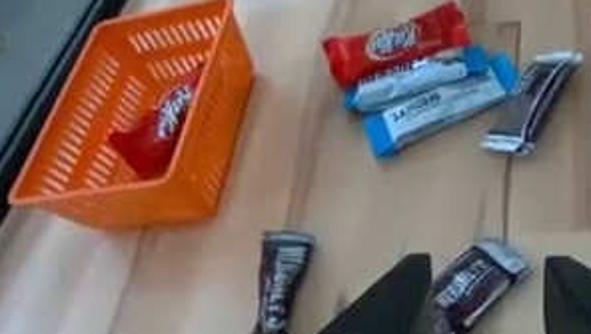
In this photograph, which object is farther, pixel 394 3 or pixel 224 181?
pixel 394 3

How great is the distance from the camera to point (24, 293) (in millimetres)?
451

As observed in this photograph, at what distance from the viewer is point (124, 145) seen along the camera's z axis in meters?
0.443

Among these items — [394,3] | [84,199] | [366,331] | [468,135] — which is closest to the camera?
[366,331]

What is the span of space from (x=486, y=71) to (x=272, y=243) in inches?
6.22

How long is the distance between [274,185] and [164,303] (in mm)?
92

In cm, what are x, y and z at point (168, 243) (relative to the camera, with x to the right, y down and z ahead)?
(-7.5, 4.7, 42.0)

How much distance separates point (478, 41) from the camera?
1.325ft

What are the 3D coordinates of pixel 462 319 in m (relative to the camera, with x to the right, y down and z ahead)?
(0.077, 0.071, 0.292)

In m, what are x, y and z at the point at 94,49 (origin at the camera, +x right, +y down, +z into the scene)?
(-0.135, -0.082, 0.487)

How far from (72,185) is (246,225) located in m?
0.121

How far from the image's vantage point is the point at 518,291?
11.68 inches

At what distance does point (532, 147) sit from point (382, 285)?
26.9 centimetres

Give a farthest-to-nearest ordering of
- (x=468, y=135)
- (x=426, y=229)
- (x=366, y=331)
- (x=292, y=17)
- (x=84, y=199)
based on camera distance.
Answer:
1. (x=292, y=17)
2. (x=84, y=199)
3. (x=468, y=135)
4. (x=426, y=229)
5. (x=366, y=331)

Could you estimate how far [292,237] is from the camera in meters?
0.363

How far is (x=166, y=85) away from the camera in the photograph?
19.85 inches

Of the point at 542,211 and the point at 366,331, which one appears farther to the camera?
the point at 542,211

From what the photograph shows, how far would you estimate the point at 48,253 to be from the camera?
464mm

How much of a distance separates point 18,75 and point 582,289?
2.764 metres

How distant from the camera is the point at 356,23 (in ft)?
1.534

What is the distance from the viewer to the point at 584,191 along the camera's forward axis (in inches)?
12.20

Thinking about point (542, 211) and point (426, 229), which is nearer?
point (542, 211)

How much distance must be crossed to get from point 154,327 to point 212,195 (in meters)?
0.082
